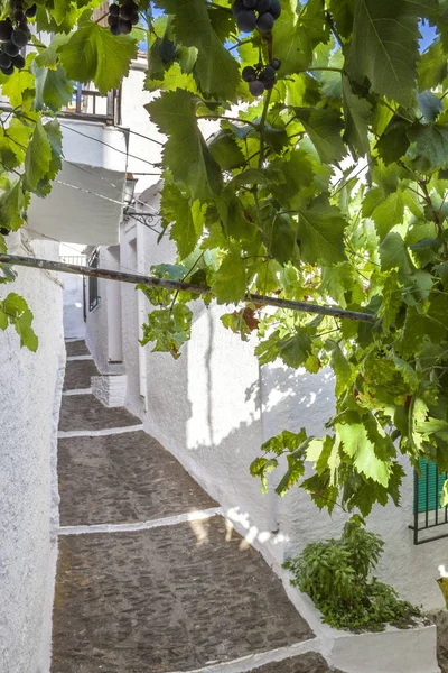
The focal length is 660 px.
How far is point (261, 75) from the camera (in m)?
0.994
